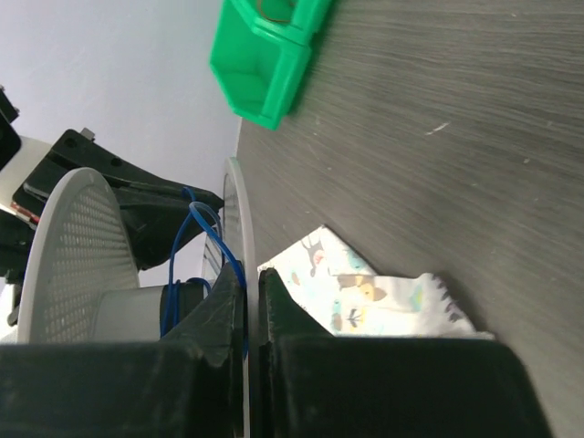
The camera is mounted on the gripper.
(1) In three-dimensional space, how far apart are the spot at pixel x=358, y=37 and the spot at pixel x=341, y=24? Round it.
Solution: ~4 cm
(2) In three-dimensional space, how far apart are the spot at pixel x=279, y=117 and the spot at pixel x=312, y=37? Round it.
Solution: ~11 cm
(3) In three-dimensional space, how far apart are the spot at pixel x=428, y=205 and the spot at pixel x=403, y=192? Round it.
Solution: ~3 cm
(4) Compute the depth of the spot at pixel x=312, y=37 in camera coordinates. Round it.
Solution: It's roughly 51 cm from the lens.
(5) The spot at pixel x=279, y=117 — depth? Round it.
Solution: It's 54 cm away.
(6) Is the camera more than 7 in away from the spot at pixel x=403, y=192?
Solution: yep
